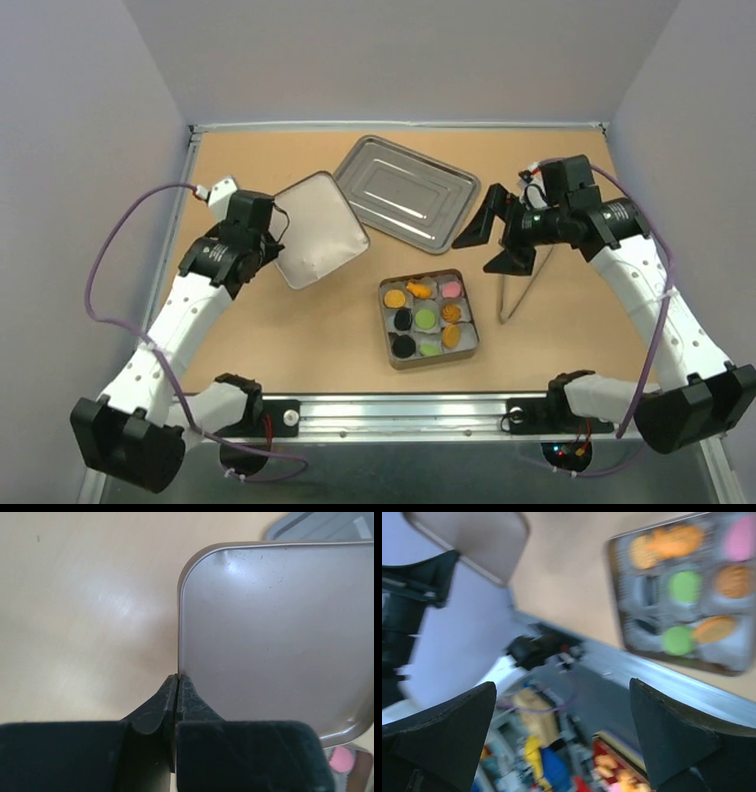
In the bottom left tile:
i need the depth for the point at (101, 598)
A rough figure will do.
30 cm.

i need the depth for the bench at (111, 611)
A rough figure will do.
31 cm.

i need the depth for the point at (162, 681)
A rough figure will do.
33 cm.

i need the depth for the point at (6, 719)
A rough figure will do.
29 cm.

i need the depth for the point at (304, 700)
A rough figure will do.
19 cm.

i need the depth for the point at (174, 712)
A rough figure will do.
9 cm.

